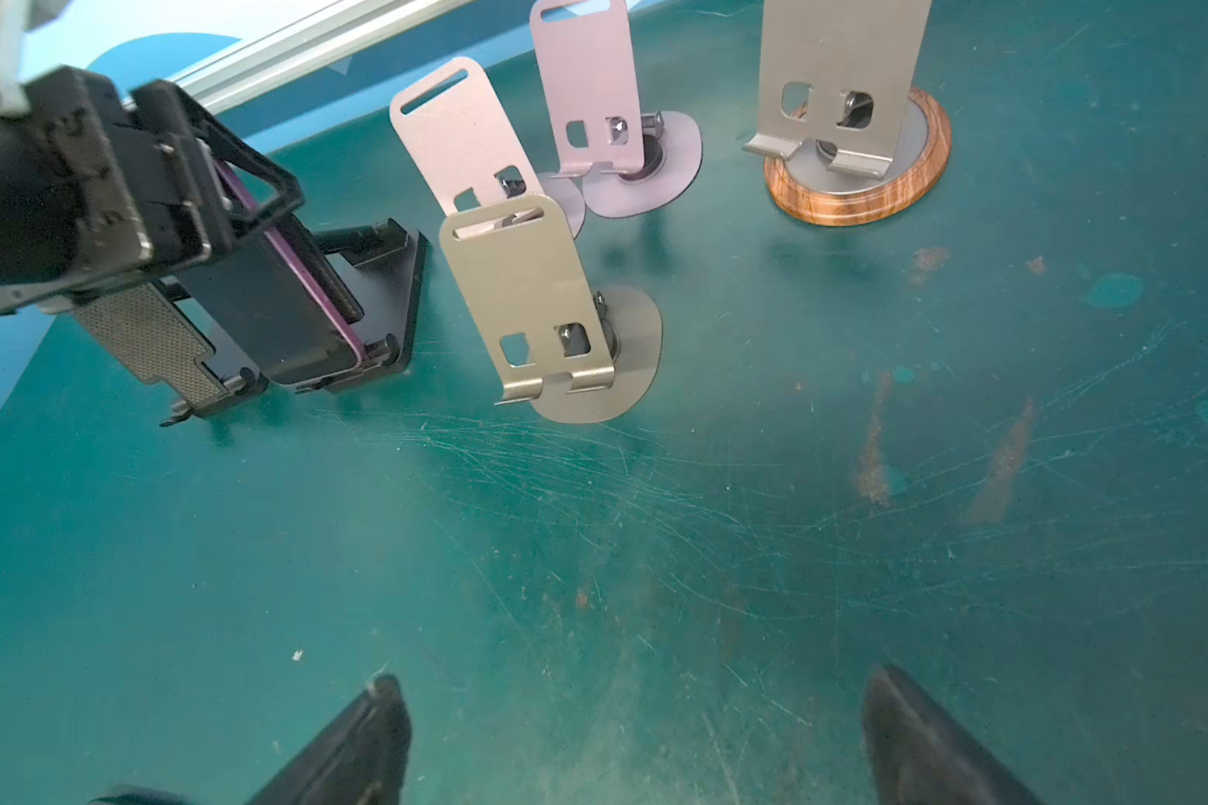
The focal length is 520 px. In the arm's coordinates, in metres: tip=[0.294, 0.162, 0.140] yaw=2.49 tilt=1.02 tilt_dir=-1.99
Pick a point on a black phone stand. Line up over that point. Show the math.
Black phone stand: at (400, 296)
Spot straight below the gripper: (736, 706)
Error right in the image ≈ -0.202 m
Error up in the image ≈ 0.236 m
Image right, in the arm's axes = (cos(yaw), sin(yaw)) = (cos(2.49), sin(2.49)) = (-0.795, 0.606)
Image up, in the arm's axes = (-sin(yaw), cos(yaw)) = (-0.606, -0.795)
Move = error right × image right + error up × image up = -0.202 × (-0.795, 0.606) + 0.236 × (-0.606, -0.795) = (0.018, -0.310) m
New position = tip + move = (0.294, 0.162) + (0.018, -0.310) = (0.312, -0.148) m
Distance to move = √(0.018² + (-0.310)²) = 0.311 m
Lined up before the move (within 0.02 m)? 0.311 ≥ 0.02, so no
